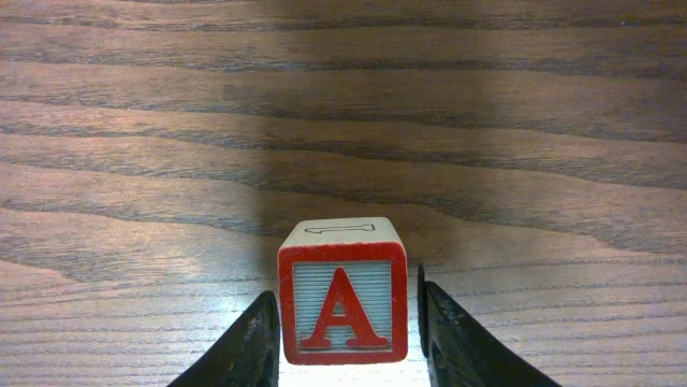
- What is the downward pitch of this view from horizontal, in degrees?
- roughly 84°
